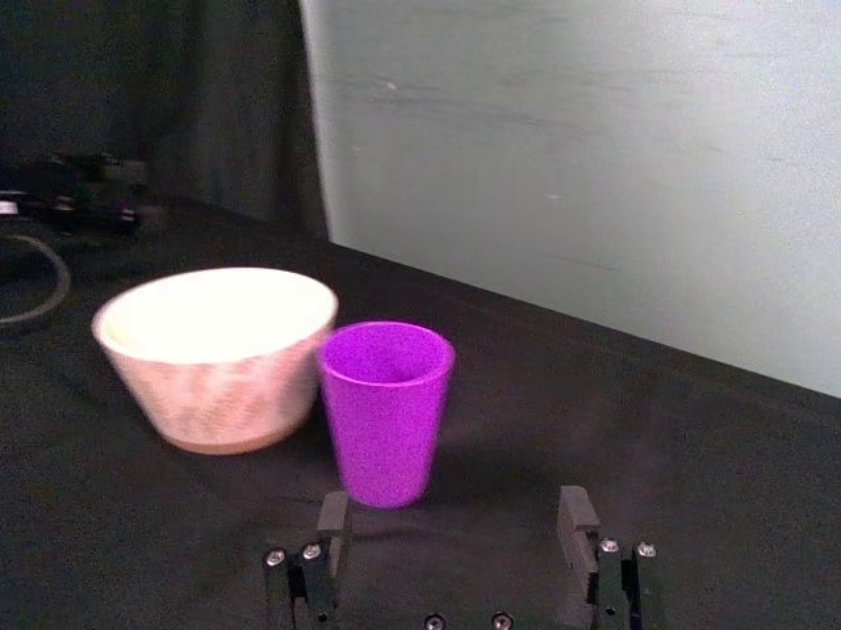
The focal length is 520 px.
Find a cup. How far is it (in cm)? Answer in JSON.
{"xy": [386, 370], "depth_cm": 29.1}
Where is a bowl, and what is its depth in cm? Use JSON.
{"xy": [212, 348], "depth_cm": 36.3}
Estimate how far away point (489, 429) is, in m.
0.341
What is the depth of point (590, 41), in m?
0.670
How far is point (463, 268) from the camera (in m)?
0.921
